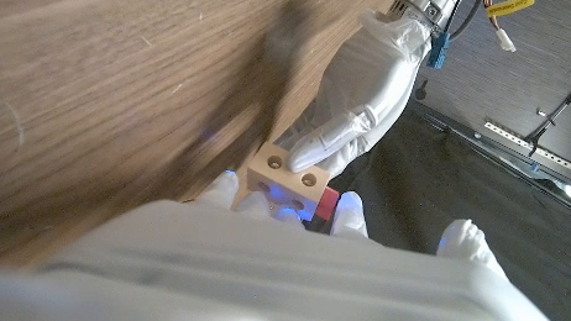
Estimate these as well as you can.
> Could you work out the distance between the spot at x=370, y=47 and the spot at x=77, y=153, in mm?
232 mm.
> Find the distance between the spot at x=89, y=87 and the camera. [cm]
15.8 cm.
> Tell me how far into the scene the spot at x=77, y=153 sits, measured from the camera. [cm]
16.7 cm.
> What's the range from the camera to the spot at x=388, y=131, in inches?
40.9 in.
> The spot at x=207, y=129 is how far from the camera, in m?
0.249 m.
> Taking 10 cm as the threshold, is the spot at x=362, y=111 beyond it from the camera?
Yes.
